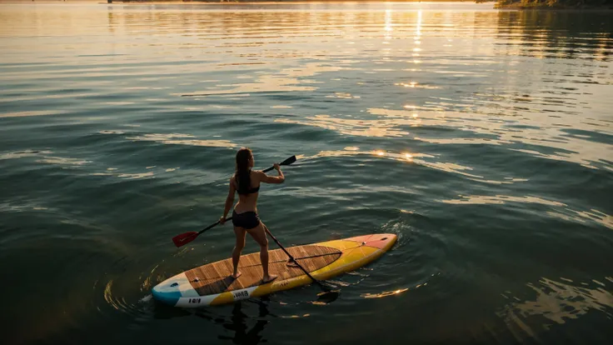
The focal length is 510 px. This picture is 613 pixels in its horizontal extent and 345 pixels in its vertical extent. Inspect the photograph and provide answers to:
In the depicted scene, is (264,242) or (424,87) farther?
(424,87)

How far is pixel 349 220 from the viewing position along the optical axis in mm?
13586

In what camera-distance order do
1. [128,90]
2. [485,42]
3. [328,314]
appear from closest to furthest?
1. [328,314]
2. [128,90]
3. [485,42]

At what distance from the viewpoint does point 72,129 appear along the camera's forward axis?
21859 millimetres

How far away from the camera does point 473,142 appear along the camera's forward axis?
20078 mm

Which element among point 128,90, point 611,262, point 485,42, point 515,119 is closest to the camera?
point 611,262

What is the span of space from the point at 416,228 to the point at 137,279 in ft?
22.3

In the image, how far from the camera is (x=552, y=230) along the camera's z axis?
42.3 feet

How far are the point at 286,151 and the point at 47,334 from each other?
11473 millimetres

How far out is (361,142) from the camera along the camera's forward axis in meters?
20.3

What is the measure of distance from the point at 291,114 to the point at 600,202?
564 inches

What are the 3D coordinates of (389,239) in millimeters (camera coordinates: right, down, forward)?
(1963, 1588, 12047)

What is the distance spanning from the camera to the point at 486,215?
541 inches

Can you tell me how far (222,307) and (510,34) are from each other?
64.9 metres

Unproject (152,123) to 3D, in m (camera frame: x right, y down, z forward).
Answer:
(-6.99, -2.20, 23.02)

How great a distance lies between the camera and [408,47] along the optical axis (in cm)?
5622

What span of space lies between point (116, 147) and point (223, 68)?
70.6 feet

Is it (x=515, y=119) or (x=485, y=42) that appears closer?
(x=515, y=119)

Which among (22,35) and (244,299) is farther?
(22,35)

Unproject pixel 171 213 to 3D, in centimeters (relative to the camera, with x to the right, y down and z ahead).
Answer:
(-367, 112, 1388)

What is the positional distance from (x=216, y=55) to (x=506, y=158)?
35.3 meters

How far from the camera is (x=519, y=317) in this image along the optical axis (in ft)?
31.1

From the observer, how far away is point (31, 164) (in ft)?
57.3
